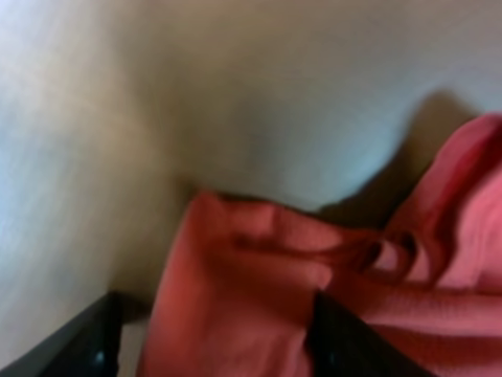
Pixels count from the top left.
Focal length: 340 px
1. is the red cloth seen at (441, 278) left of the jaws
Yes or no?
No.
